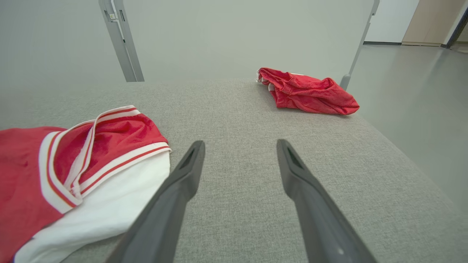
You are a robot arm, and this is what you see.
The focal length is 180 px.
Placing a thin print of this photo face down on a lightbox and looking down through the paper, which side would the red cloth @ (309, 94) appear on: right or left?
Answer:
left
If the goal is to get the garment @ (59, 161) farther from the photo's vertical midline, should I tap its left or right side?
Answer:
right
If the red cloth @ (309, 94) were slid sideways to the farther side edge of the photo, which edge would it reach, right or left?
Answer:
left
